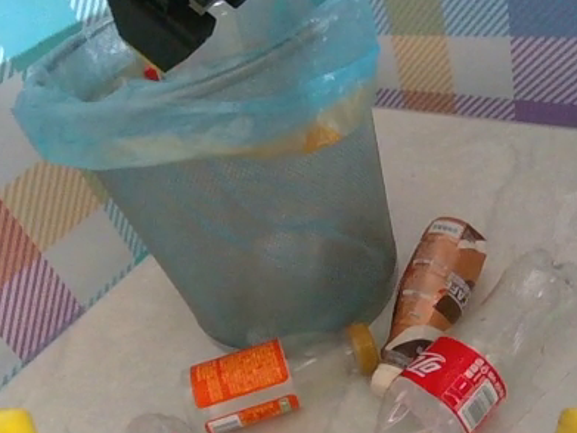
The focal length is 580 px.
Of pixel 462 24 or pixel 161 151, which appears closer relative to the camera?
pixel 161 151

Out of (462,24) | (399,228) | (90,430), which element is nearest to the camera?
(90,430)

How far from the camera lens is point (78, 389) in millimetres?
575

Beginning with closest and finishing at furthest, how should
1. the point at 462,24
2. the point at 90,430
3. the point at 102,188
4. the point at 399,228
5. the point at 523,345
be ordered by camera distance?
the point at 523,345, the point at 90,430, the point at 399,228, the point at 102,188, the point at 462,24

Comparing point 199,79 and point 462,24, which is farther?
point 462,24

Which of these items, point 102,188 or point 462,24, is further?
point 462,24

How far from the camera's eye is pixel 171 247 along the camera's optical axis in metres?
0.454

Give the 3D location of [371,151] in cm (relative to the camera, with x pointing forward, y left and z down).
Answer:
(46.8, -6.7, -5.2)

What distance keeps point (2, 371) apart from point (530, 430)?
54.0 cm

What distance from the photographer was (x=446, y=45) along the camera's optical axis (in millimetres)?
787

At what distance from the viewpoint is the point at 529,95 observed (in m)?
0.756

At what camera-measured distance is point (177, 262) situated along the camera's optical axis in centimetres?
46.9

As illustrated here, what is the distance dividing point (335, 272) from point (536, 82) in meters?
0.432

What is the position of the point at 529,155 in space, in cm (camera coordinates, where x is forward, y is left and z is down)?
(64.9, -27.0, -6.8)

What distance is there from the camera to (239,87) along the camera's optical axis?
1.119ft

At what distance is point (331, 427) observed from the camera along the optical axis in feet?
1.505

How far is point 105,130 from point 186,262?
0.498 ft

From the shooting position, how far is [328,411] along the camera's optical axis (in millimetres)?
471

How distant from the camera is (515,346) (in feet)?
1.369

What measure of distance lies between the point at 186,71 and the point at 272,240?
5.95 inches

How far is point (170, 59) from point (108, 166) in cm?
7.5

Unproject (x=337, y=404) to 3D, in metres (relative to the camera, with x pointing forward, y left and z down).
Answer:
(0.475, -0.040, 0.154)

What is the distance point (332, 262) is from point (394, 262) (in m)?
0.104
